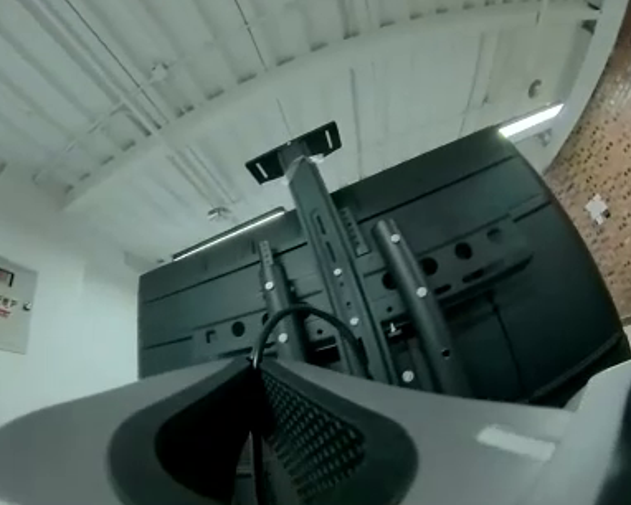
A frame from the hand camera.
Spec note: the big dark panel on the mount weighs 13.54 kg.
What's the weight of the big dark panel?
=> 13.54 kg
Which is closest to the camera between the screen stand at pixel x=336, y=259 and the point at x=428, y=70?
=> screen stand at pixel x=336, y=259
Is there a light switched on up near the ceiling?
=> Yes, there's a lit strip light overhead.
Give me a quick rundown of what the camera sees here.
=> The view looks up at the back of a large dark panel, probably a screen, held on a black metal mount with bolted uprights. A pale ceiling with beams and strip lights is above, with a white wall on the left and a brown speckled wall on the right. A smooth grey surface with a dark recessed opening fills the bottom of the frame.
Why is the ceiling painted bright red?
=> It isn't red, it's whitish.
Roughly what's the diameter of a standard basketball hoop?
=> About 46 cm (18 inches)
In this picture, how far from the camera is the point at x=38, y=385? Measure in metres. No need to be exact.
=> 0.8
